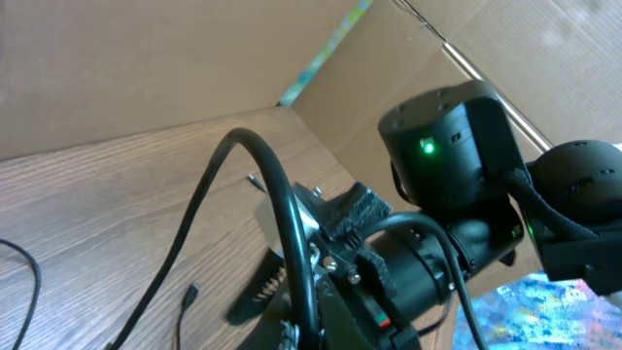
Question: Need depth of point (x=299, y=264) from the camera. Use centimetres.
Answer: approximately 7.5 centimetres

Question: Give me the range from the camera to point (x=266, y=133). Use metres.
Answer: approximately 0.868 metres

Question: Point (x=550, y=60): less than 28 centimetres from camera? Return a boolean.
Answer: false

